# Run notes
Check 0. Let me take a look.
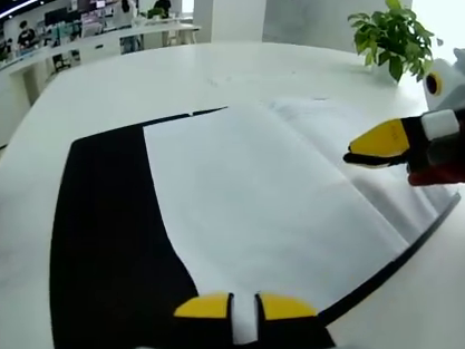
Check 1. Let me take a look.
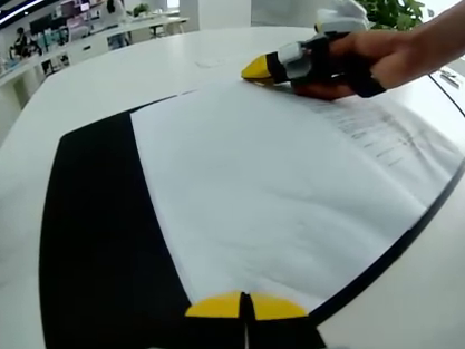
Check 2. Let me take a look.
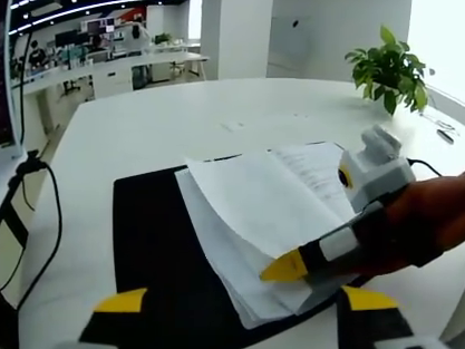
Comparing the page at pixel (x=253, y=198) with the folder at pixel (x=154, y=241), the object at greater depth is the page.
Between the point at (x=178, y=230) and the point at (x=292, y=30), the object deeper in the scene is the point at (x=292, y=30).
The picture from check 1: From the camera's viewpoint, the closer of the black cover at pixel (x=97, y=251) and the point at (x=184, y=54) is the black cover at pixel (x=97, y=251).
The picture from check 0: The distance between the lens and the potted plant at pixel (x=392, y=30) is 23.3 in.
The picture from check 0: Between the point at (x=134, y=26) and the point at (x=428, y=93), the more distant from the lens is the point at (x=134, y=26).
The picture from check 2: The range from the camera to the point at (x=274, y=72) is 139.2 in.
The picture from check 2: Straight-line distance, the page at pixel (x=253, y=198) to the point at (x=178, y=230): 4.8 in.
